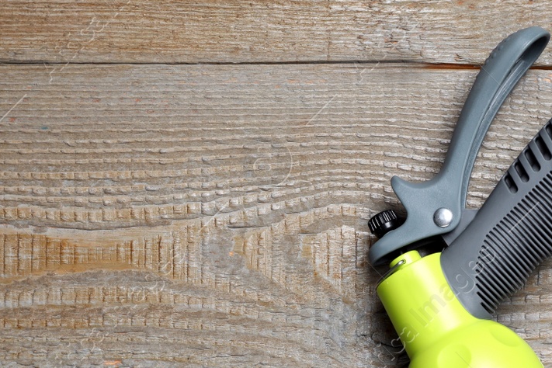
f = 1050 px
Estimate the true distance between the hose spray nozzle seen at 526,226 and the gray trigger lever seen at 456,168. Report lengths in centimetres. 3.2 cm
